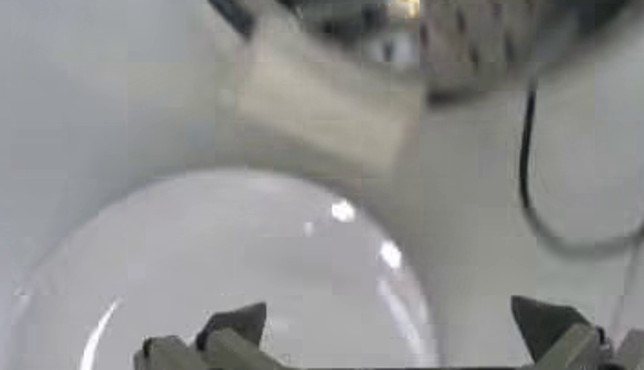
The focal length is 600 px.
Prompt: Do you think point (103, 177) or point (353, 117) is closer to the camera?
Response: Point (353, 117)

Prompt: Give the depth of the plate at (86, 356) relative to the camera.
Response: 43.9cm

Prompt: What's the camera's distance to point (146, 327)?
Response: 44.8cm

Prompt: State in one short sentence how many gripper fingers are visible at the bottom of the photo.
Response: There are two gripper fingers visible.

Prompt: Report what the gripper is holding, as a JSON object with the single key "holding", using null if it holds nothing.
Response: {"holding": null}

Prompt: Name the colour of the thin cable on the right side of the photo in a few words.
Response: Black

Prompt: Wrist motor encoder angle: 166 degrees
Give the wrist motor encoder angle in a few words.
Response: 166 degrees

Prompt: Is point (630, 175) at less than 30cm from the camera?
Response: No

